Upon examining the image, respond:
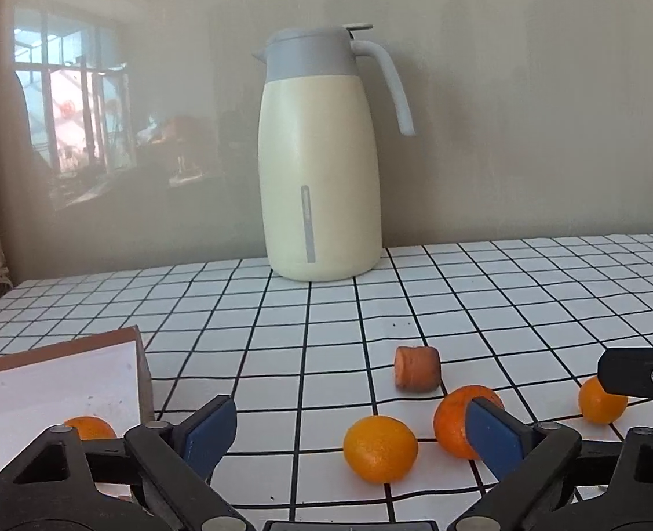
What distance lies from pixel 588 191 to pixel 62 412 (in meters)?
0.684

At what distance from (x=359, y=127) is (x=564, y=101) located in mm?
324

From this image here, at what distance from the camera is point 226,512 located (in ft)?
0.206

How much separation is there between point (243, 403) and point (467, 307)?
215mm

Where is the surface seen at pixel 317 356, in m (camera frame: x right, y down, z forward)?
(-0.007, 0.068, 0.321)

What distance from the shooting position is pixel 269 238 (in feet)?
1.555

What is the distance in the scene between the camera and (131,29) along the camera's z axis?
49.7cm

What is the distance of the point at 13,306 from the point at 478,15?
73.2 cm

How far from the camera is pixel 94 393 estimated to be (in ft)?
0.903

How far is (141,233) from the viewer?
0.585 meters

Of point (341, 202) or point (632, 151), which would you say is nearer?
point (341, 202)

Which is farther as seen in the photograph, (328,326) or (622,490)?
(328,326)

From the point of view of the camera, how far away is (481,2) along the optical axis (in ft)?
1.576

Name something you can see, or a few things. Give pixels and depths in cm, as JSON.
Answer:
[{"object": "carrot stub", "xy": [417, 369], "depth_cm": 25.3}, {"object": "brown box", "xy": [138, 362], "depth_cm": 23.7}, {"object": "cream thermos jug", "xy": [320, 159], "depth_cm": 42.1}]

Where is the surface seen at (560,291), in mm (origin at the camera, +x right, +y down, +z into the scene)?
(233, 23, 388)

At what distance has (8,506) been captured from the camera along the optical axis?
0.052 metres

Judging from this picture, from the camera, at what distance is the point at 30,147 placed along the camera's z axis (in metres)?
0.545

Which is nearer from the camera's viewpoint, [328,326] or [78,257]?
[328,326]
